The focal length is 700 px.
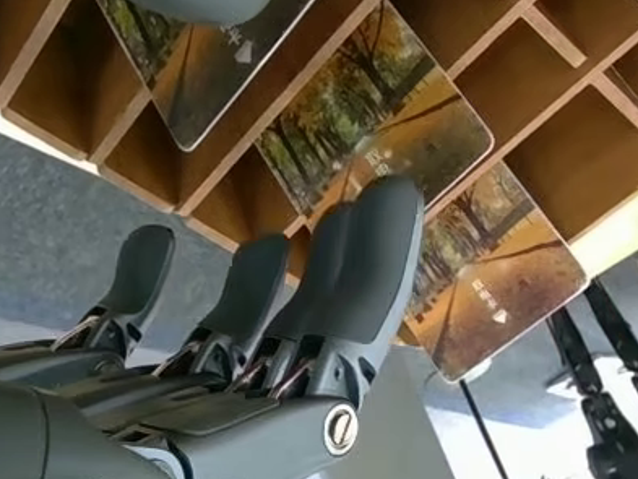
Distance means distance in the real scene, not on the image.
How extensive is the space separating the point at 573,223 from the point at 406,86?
5.9cm

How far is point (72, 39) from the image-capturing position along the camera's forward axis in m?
0.186

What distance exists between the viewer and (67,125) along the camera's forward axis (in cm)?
17.3

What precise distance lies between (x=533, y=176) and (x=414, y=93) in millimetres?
48

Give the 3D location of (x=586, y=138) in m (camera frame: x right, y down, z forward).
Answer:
(0.070, -0.026, 0.179)

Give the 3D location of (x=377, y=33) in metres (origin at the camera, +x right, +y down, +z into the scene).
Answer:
(0.014, -0.049, 0.165)

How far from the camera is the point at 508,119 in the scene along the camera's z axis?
16.8 cm

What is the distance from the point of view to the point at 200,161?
17.9 centimetres

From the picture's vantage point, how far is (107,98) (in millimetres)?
174

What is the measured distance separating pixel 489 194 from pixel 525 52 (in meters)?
0.040

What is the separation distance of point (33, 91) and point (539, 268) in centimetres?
13.5

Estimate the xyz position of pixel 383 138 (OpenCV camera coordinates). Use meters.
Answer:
(0.016, -0.024, 0.165)

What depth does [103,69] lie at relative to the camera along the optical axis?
0.179m

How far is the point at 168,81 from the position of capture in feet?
0.499

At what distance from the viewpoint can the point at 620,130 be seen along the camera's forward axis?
0.174 m

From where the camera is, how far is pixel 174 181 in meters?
0.186
